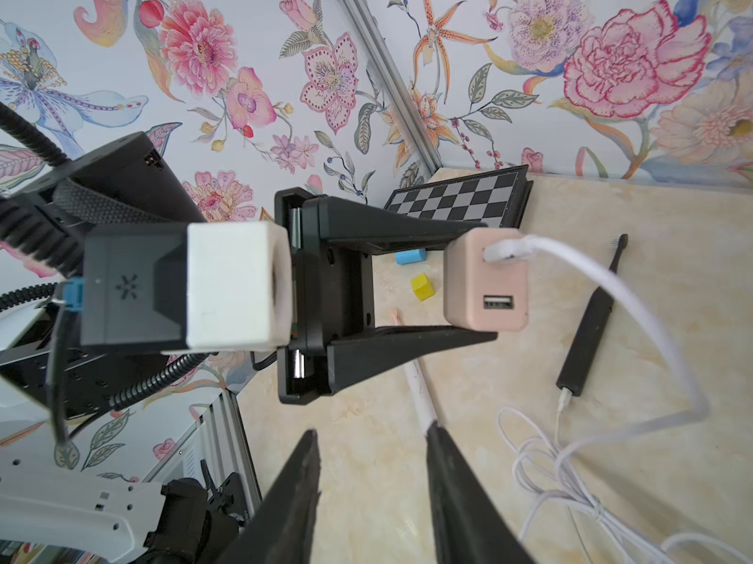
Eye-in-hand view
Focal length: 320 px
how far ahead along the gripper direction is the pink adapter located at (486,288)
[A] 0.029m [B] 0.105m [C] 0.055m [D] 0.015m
C

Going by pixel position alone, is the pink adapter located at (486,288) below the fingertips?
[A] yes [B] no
B

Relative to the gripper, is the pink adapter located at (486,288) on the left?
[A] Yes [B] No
B

